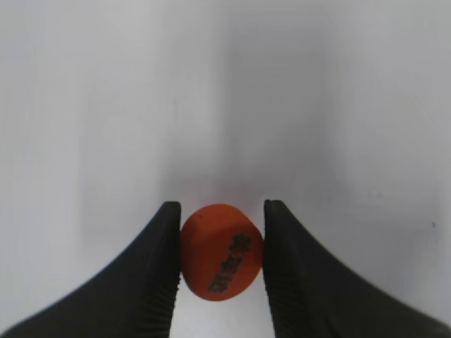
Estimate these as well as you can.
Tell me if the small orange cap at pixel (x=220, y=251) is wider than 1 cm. yes
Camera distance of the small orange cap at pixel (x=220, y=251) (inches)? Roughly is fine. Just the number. 4
